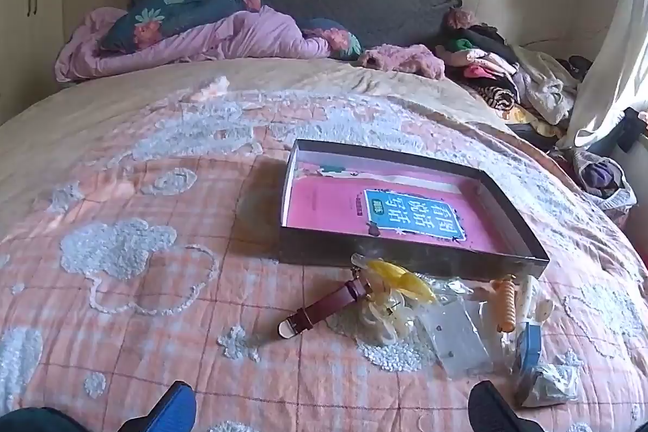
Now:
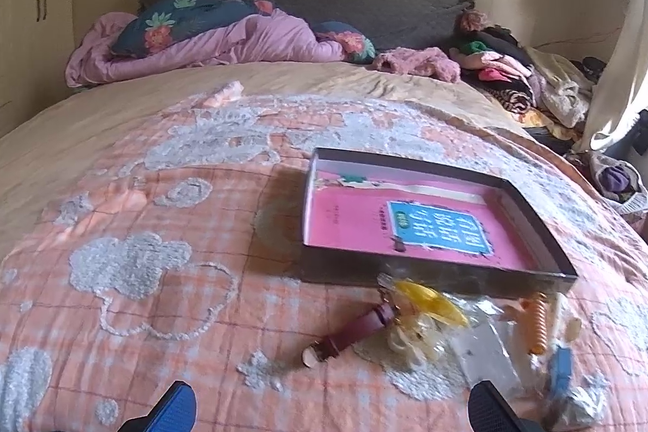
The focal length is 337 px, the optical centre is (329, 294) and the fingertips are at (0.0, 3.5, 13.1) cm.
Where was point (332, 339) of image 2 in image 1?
[307, 313]
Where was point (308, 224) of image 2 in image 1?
[287, 209]
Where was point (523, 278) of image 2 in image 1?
[494, 261]
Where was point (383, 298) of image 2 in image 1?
[355, 275]
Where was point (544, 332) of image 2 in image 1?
[513, 310]
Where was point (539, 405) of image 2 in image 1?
[510, 381]
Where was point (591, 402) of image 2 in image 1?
[561, 378]
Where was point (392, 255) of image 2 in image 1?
[366, 237]
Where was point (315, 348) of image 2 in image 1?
[290, 321]
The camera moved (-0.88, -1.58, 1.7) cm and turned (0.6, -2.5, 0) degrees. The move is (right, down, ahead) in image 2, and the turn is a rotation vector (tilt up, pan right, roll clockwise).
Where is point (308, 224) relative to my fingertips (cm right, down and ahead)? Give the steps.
Match in image 1: (287, 209)
Lens distortion: too large to triangulate
Estimated depth ≈ 33.0 cm
Right of the camera = (x - centre x) · depth / focal length = (308 - 329) · 33.0 / 337 = -2.1 cm
Down from the camera = (y - centre y) · depth / focal length = (224 - 294) · 33.0 / 337 = -6.9 cm
Offset = (right, down, depth) - fingertips = (-2.1, -6.9, 33.0) - (0.0, 3.5, 13.1) = (-2.1, -10.4, 19.9) cm
If I closed now, would that point be between the fingertips? no
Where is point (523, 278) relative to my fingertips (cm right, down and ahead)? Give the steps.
Match in image 1: (494, 261)
Lens distortion: too large to triangulate
Estimated depth ≈ 29.3 cm
Right of the camera ≈ 19.1 cm
Down from the camera ≈ -1.5 cm
Offset = (right, down, depth) - fingertips = (19.1, -1.5, 29.3) - (0.0, 3.5, 13.1) = (19.1, -5.0, 16.2) cm
If I closed now, would that point be between the fingertips? no
